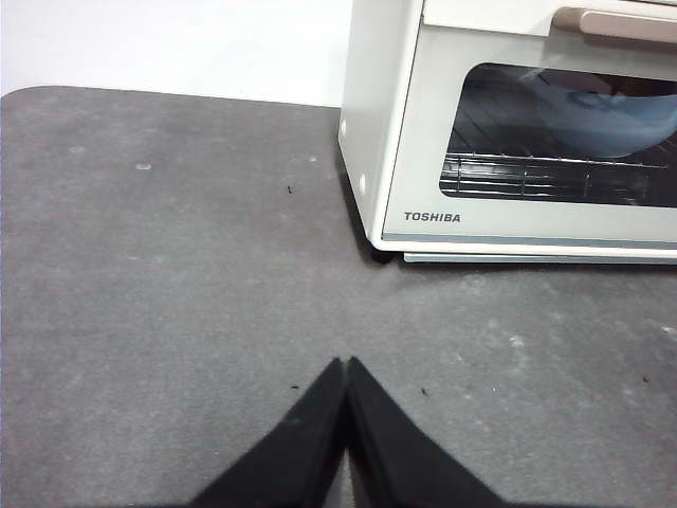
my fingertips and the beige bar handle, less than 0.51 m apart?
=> Yes.
